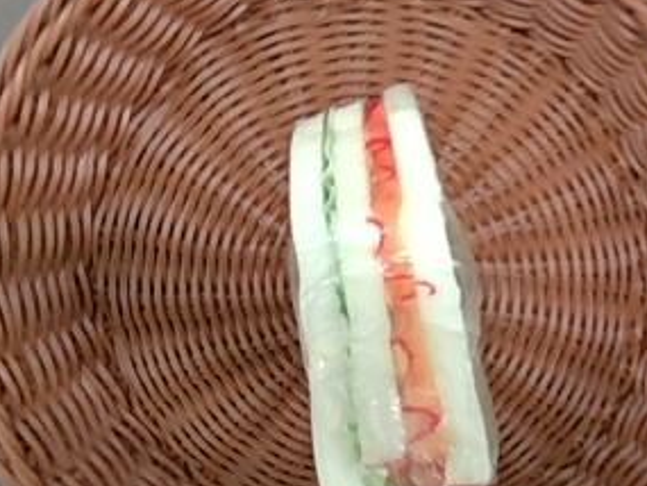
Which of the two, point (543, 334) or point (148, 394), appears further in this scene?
point (148, 394)

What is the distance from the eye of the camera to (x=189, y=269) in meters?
0.352

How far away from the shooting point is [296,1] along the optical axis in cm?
34.0

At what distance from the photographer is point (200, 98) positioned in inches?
13.61

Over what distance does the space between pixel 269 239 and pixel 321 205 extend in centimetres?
6.5

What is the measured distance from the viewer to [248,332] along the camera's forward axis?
35.2cm

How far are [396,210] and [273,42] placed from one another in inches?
3.93

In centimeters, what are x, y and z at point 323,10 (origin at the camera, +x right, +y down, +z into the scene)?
(0.1, -8.8, 33.8)

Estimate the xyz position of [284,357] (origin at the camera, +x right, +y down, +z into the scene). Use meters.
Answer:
(-0.015, 0.045, 0.350)

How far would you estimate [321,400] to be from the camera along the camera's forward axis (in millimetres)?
251

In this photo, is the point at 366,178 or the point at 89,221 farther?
the point at 89,221

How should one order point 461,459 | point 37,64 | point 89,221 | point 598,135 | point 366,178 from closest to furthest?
point 461,459 < point 366,178 < point 37,64 < point 598,135 < point 89,221

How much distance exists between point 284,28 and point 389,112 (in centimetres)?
6.4

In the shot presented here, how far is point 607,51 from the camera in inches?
12.07

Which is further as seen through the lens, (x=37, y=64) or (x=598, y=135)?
(x=598, y=135)

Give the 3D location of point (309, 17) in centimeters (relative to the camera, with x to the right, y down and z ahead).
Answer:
(-0.4, -8.5, 33.8)

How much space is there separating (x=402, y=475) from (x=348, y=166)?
0.343 ft

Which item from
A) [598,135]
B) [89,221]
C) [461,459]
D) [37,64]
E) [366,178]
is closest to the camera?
[461,459]

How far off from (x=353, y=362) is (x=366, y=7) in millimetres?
148

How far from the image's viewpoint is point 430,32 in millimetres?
332

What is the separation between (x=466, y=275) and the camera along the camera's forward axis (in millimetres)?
280

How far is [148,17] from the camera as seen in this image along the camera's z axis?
1.057ft

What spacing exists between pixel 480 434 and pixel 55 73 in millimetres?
189
